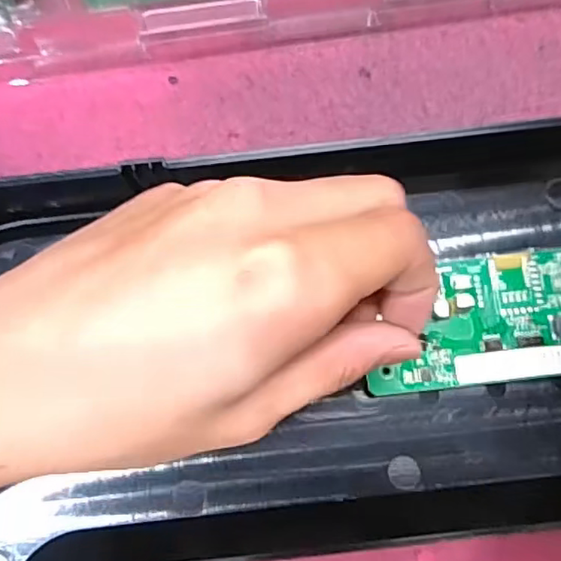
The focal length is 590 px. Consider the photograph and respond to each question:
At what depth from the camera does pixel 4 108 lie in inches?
9.87

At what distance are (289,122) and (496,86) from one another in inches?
3.57

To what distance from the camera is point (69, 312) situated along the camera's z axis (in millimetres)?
133

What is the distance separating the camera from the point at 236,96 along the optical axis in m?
0.255

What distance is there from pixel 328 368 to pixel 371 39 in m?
0.163

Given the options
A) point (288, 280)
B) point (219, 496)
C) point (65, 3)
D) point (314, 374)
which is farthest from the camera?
point (65, 3)

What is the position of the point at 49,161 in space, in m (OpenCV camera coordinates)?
(-0.097, -0.050, 0.246)

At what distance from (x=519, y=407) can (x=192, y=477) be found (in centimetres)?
12.8

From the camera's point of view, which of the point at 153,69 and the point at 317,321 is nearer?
the point at 317,321

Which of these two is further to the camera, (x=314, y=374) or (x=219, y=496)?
(x=219, y=496)

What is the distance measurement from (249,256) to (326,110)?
146mm

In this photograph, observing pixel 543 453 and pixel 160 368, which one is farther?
pixel 543 453

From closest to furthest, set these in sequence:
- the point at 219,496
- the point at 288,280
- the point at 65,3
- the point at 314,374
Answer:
the point at 288,280
the point at 314,374
the point at 219,496
the point at 65,3

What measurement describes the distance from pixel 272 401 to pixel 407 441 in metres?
0.093

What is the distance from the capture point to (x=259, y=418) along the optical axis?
155mm

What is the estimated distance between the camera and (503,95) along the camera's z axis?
10.25 inches

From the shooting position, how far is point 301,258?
13.0cm

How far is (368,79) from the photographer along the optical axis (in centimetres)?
26.0

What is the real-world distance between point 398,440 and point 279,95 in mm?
151

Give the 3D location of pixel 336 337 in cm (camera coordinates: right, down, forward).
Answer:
(1.6, 1.6, 16.8)

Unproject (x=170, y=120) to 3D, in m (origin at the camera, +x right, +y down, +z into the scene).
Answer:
(-0.047, -0.068, 0.253)

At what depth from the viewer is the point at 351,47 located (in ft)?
0.856

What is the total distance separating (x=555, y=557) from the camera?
0.228 m
